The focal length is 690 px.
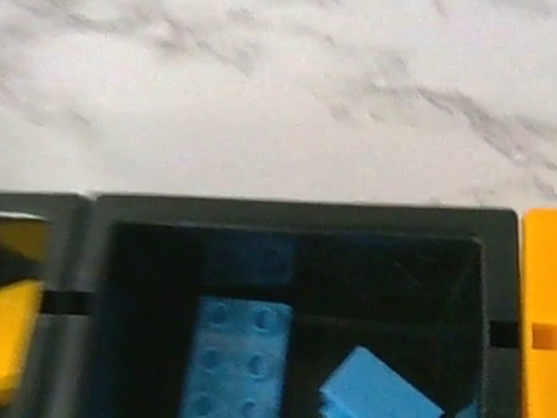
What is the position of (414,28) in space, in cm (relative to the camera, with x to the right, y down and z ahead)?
(5.8, -7.8, 31.4)

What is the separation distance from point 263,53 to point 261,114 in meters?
0.032

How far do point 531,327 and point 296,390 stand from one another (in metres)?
0.095

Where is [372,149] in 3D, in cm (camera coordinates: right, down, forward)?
(3.8, -2.4, 29.0)

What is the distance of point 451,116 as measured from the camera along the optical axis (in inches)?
11.54

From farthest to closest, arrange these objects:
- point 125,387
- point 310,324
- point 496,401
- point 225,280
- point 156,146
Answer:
point 156,146 → point 310,324 → point 225,280 → point 125,387 → point 496,401

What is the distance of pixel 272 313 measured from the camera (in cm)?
23.4

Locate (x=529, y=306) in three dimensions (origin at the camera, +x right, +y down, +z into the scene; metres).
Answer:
(0.062, 0.025, 0.175)

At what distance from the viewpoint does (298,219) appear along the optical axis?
19.1 centimetres

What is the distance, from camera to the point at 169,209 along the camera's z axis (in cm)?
19.7

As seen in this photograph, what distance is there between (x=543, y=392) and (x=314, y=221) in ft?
0.234

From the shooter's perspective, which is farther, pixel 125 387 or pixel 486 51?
pixel 486 51

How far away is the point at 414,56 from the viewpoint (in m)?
0.307

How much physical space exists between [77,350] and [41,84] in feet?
0.595

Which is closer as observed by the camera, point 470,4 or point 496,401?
point 496,401

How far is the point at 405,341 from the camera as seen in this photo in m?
0.247

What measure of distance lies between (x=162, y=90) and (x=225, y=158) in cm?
4.8

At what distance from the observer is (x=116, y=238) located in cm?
19.6

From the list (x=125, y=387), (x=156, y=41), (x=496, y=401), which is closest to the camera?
(x=496, y=401)

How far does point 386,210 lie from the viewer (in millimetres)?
191

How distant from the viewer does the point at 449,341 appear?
21.9 centimetres

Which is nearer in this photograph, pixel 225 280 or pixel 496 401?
pixel 496 401

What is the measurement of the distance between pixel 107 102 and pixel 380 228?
0.172m
